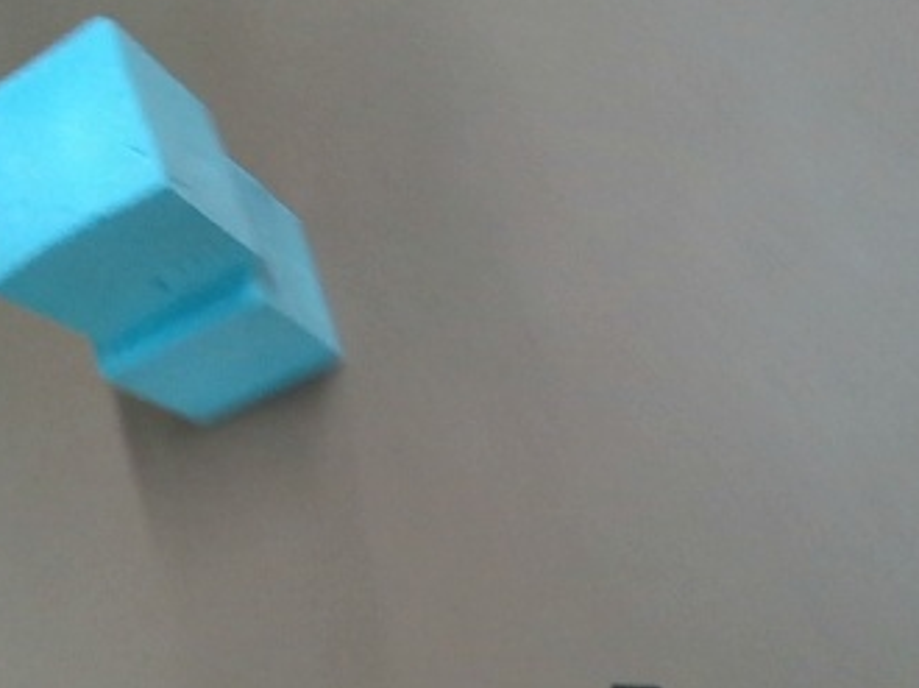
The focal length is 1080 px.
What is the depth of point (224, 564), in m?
0.374
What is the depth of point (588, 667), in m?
0.320
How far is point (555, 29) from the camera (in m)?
0.385
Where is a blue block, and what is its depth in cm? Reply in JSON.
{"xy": [107, 221], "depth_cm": 28.0}
